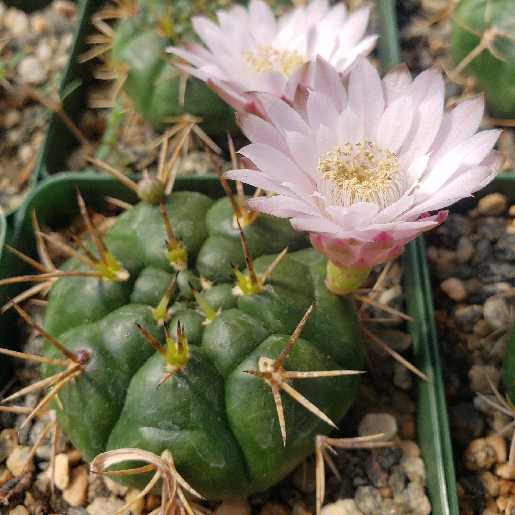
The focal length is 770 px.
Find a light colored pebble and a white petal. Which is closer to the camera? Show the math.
Light colored pebble: pixel (378, 425), depth: about 16.4 cm
White petal: pixel (366, 95), depth: about 13.6 cm
Depths: 13.6 < 16.4
Closer: white petal
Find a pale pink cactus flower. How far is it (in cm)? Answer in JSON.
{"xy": [366, 161], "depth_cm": 14.0}
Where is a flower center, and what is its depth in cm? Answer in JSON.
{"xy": [360, 175], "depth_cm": 13.8}
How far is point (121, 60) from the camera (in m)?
0.198
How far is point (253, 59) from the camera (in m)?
0.166
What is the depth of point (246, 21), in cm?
17.2
